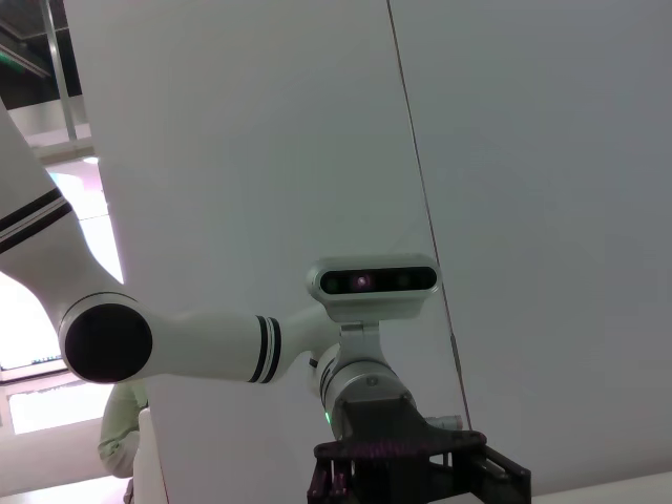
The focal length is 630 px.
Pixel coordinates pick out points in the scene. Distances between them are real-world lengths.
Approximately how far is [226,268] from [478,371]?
0.350 metres

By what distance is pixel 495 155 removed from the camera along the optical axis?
0.801 meters

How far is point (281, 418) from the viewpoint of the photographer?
81.4cm

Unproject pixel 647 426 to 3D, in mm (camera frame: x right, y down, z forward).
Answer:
(388, 221, 819)

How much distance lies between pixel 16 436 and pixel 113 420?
12.511ft

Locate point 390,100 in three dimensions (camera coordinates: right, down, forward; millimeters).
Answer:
(59, -193, 799)

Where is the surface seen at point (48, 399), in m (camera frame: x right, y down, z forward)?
(-2.135, 1.060, 4.659)

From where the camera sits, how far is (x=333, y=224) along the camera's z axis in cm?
81.0

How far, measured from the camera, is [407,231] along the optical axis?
809 millimetres

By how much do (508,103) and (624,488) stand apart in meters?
0.492

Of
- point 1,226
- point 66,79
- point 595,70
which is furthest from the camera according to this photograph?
point 66,79

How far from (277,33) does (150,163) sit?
0.229m

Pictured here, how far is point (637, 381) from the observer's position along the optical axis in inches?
32.13

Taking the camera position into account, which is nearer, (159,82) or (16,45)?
(159,82)

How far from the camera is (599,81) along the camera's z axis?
790 mm

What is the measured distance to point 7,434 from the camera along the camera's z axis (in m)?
4.653

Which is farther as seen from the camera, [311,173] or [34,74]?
[34,74]

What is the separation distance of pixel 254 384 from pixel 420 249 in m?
0.274

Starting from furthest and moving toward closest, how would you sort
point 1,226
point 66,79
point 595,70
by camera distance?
point 66,79 → point 595,70 → point 1,226

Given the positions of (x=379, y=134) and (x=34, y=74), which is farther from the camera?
(x=34, y=74)

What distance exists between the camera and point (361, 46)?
0.795 meters

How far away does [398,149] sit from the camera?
31.60 inches

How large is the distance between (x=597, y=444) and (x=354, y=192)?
1.473 ft
